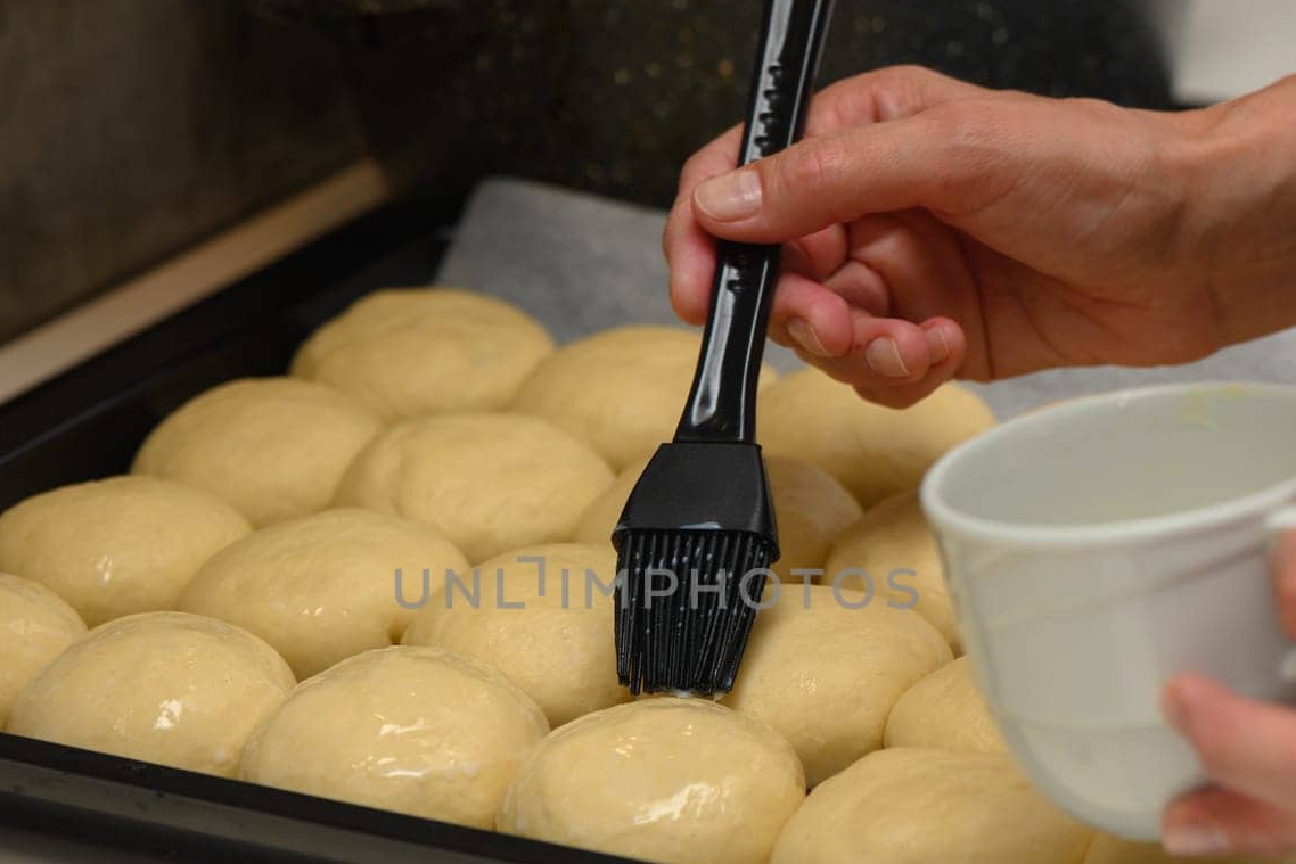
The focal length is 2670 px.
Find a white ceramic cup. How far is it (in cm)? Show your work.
Pixel: (1135, 575)
Edge pixels: (1034, 782), (1235, 381)
Span in pixels = sqrt((1235 - 1034)**2 + (782 - 381)**2) = 449 px
Physical span ~ 8.2 cm
Distance from the camera = focal length * physical span / span in pixels = 2670 * 8.2 / 449 = 48.8 cm
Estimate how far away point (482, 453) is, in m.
0.774
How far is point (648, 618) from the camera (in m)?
0.648
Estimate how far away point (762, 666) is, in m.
0.664
